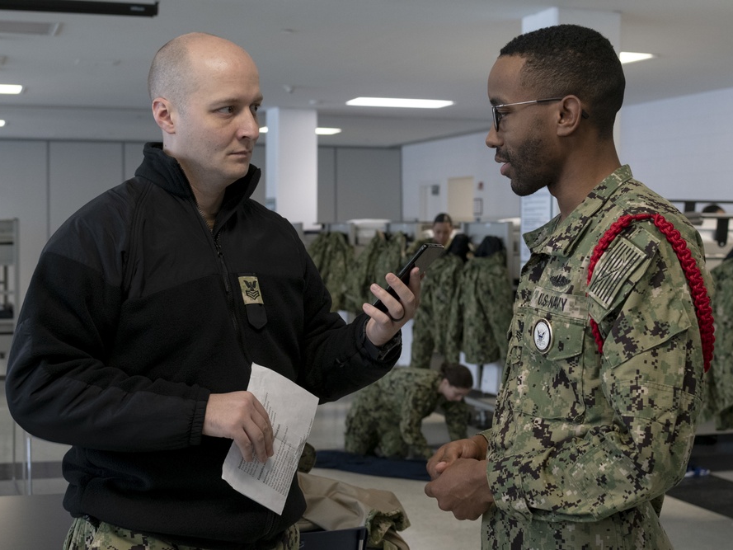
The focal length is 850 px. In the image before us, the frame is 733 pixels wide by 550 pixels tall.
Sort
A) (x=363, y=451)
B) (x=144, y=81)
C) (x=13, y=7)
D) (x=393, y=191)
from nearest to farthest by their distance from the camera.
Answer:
(x=13, y=7) < (x=363, y=451) < (x=144, y=81) < (x=393, y=191)

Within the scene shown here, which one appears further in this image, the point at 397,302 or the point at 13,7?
the point at 13,7

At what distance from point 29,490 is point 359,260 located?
170 inches

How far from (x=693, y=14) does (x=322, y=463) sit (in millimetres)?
4350

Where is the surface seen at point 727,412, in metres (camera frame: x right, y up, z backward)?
(2.12, -0.81, -4.99)

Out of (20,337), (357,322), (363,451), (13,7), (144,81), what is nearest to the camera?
(20,337)

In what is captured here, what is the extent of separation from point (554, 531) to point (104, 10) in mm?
4990

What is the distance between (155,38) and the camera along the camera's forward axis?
744cm

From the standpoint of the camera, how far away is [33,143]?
16615 mm

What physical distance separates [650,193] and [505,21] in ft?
19.2

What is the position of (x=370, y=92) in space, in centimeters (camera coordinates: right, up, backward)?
(5, 230, -1071)

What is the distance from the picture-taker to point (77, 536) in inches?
57.2

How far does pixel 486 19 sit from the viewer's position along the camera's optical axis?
679cm

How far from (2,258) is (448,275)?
438 centimetres

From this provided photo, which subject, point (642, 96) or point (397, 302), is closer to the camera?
point (397, 302)

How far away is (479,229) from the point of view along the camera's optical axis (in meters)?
7.11

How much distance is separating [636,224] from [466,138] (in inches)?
584

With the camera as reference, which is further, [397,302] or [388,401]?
[388,401]

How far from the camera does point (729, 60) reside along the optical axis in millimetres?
8327

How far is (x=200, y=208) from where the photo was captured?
160 cm

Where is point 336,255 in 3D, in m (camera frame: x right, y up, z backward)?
(-0.31, 0.21, -8.83)

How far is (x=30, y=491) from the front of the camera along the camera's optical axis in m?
4.56

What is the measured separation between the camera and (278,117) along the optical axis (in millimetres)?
11875
